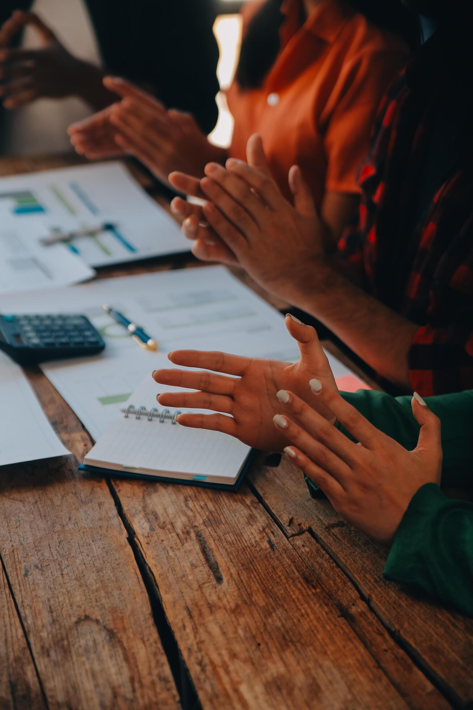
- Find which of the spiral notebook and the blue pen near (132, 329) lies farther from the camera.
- The blue pen is the farther one.
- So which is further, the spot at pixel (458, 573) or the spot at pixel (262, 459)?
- The spot at pixel (262, 459) is more distant.
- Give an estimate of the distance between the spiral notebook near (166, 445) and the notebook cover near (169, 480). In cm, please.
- About 3.1 cm.
